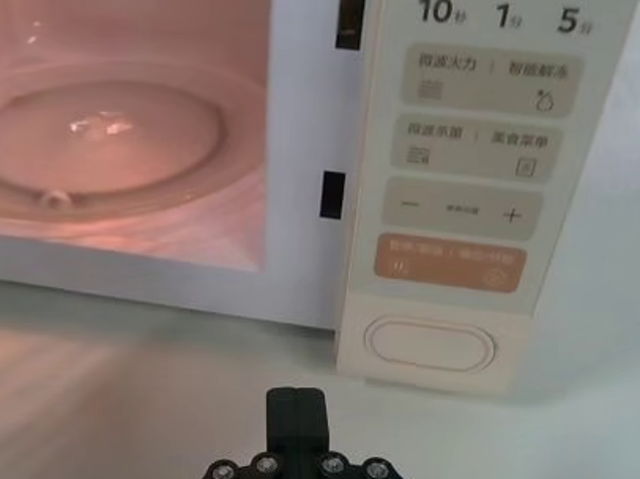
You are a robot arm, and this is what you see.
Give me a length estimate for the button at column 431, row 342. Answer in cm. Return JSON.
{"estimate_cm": 6.5}
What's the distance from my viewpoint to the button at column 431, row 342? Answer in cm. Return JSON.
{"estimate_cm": 31.4}
